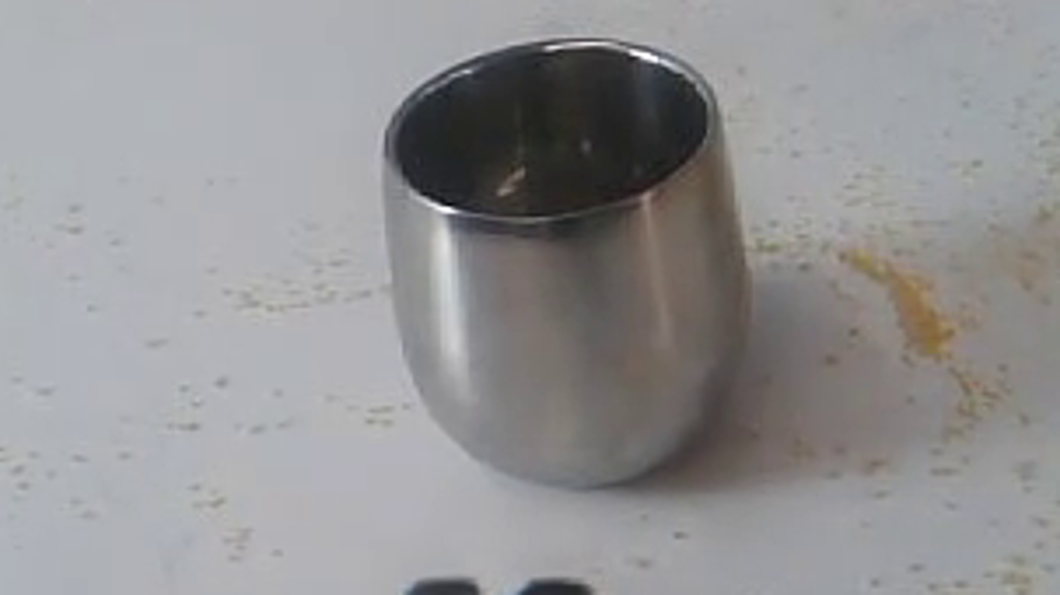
Edge to edge, the small steel cup at column 505, row 141 spans 68 mm.
The depth of the small steel cup at column 505, row 141 is 363 mm.
